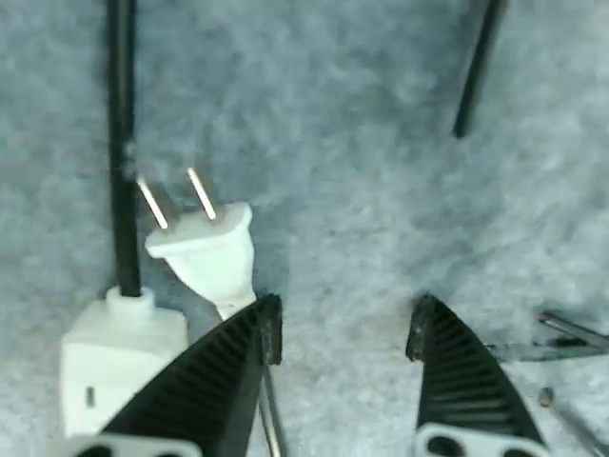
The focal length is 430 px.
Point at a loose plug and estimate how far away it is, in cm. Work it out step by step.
Position in the image: (206, 243)
Opposite edges: (148, 250), (250, 238)
Apparent span = √((250 − 148)² + (250 − 238)²) = 103 px
Physical span ≈ 2.5 cm
Distance = focal length × physical span ÷ apparent span = 430 × 2.5 ÷ 103 = 10.4 cm
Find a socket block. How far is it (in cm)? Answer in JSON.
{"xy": [113, 367], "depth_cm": 11.6}
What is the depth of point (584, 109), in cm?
9.0
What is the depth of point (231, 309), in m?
0.117
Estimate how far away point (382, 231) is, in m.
0.105
